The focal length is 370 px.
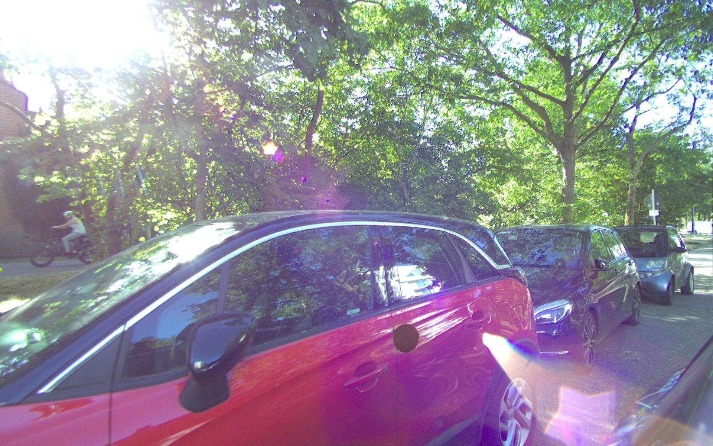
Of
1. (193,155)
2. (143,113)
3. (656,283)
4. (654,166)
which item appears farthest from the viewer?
(654,166)

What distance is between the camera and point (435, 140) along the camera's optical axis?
10.2m

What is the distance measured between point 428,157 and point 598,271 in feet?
21.2

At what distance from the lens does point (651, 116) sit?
27406 millimetres

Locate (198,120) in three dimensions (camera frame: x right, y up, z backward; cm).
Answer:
(-196, 120, -470)

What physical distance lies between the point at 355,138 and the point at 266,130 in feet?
17.1

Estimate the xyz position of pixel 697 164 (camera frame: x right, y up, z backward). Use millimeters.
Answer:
(27029, 4047, -28850)

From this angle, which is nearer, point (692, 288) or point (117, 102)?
point (117, 102)

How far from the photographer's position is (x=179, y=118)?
4576 mm

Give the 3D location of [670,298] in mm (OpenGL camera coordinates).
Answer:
(6092, -1465, -7053)

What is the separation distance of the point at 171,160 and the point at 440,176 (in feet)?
19.9

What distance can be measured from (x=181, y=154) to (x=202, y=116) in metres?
3.87

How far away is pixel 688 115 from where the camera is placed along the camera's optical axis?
2128 cm

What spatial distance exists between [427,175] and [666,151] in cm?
2476

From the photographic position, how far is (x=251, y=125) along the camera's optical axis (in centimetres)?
460

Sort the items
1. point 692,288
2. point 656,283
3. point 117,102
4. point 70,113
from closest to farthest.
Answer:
point 117,102 → point 656,283 → point 692,288 → point 70,113

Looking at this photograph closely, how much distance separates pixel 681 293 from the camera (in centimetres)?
812

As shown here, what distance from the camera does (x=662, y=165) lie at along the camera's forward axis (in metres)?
24.4

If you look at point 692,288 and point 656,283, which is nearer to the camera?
point 656,283

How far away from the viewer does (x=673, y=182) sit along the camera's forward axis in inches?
1040

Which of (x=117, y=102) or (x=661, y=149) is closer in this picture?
(x=117, y=102)

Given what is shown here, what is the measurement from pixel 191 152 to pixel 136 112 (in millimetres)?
1205

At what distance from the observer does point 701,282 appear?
9.69 metres
